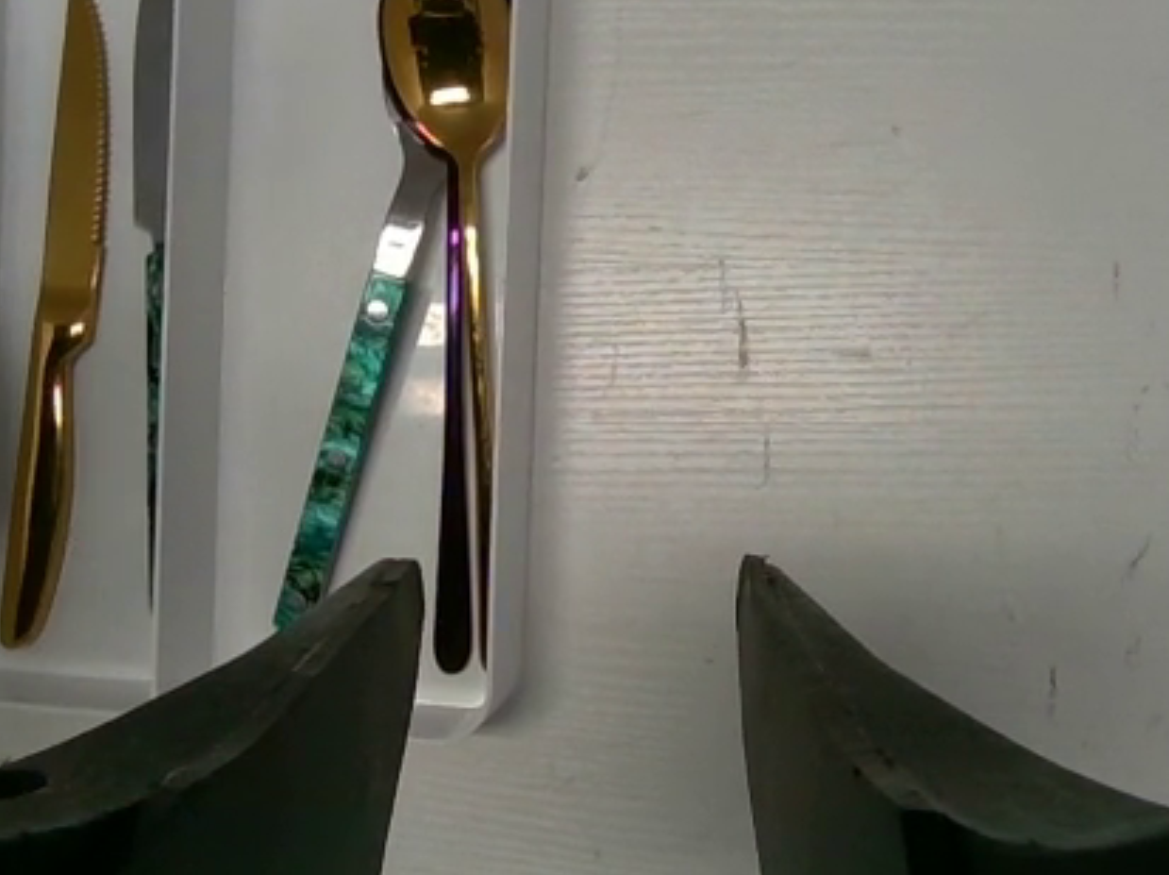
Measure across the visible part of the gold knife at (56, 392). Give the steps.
Actual span ≈ 20.4 cm
Endpoints: (29, 644), (99, 13)
Apparent span = √((99 - 29)² + (644 - 13)²) = 635 px
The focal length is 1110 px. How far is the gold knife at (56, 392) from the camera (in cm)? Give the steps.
Distance = focal length · actual span / apparent span = 1110 · 20.4 / 635 = 35.7 cm
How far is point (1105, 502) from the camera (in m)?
0.309
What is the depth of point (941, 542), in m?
0.316
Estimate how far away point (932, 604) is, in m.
0.317
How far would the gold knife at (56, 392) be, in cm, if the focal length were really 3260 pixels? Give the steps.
Distance = focal length · actual span / apparent span = 3260 · 20.4 / 635 = 104.7 cm
